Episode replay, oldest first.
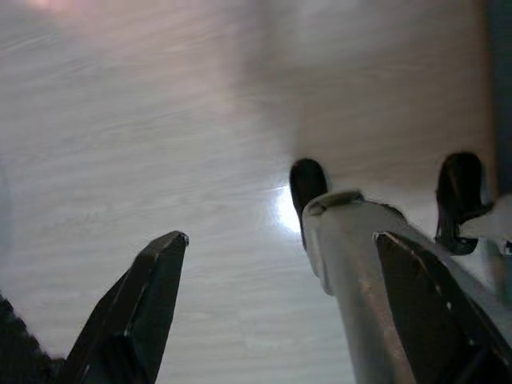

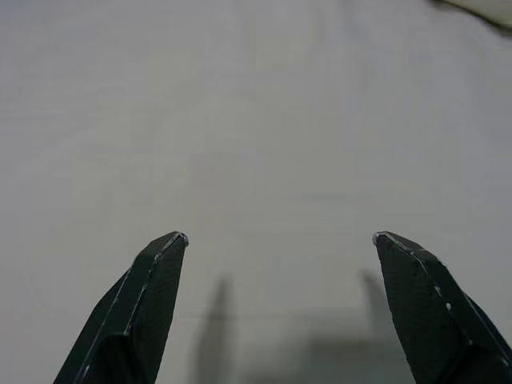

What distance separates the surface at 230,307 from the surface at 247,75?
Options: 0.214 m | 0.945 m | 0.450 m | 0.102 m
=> 0.214 m
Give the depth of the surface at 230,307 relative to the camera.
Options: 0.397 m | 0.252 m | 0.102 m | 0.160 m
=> 0.160 m
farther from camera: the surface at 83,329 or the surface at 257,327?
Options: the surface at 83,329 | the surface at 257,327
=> the surface at 257,327
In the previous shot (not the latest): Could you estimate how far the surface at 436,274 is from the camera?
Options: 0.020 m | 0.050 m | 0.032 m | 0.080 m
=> 0.080 m
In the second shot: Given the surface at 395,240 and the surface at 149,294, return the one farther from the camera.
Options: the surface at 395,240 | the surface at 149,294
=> the surface at 395,240
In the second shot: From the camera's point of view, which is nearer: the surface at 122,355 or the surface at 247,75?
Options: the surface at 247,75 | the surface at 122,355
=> the surface at 122,355
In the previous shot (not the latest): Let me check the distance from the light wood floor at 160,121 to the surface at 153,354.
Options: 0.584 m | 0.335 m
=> 0.584 m
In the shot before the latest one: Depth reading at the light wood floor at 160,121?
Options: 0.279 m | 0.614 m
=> 0.614 m
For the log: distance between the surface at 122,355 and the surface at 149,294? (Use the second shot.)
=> 0.014 m
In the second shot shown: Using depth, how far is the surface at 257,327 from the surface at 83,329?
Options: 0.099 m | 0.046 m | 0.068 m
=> 0.099 m
